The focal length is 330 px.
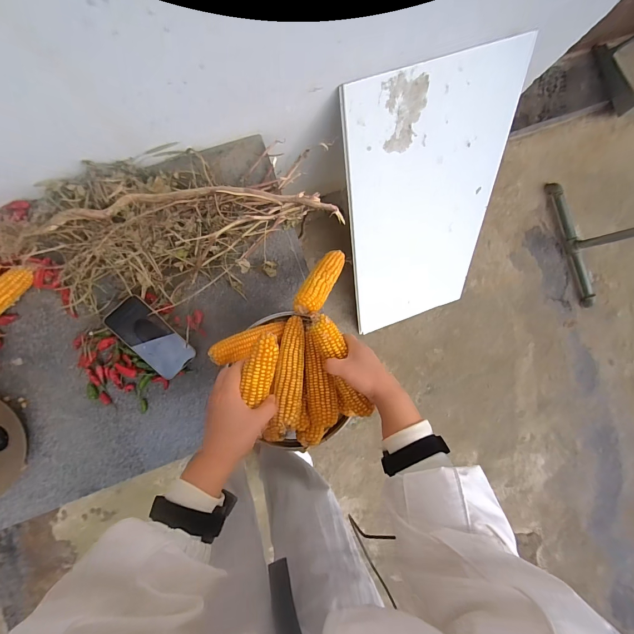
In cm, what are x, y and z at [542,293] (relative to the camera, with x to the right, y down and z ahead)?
(82.5, -8.6, 119.3)

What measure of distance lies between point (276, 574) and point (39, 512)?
46.8 cm

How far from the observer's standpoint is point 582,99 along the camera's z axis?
104.0 centimetres

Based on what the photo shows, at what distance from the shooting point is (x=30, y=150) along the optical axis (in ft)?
1.638

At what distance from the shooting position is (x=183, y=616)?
10.93 inches

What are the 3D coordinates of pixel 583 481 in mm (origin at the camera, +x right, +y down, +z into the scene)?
(982, 607, 1205)

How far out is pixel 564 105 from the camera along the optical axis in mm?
1052

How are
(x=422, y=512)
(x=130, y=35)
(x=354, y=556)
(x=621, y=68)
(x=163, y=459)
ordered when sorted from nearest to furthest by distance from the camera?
(x=422, y=512)
(x=130, y=35)
(x=354, y=556)
(x=163, y=459)
(x=621, y=68)

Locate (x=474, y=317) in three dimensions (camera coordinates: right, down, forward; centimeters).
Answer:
(56.4, 0.1, 116.8)

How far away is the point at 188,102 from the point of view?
0.504m

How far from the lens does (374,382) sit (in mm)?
431

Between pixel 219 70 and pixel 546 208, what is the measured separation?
46.25 inches

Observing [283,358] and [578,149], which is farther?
[578,149]

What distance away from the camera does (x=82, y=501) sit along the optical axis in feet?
3.467

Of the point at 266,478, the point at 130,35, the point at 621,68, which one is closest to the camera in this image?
the point at 130,35

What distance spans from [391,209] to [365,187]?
0.366 ft

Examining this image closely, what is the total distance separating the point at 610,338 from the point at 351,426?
995 mm

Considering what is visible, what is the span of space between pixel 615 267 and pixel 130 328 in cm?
150.6

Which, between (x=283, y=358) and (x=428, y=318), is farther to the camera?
(x=428, y=318)

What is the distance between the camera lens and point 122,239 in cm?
54.3

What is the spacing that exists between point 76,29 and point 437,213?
76.2 centimetres

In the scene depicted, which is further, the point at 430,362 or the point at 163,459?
the point at 430,362

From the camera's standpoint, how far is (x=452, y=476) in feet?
1.086
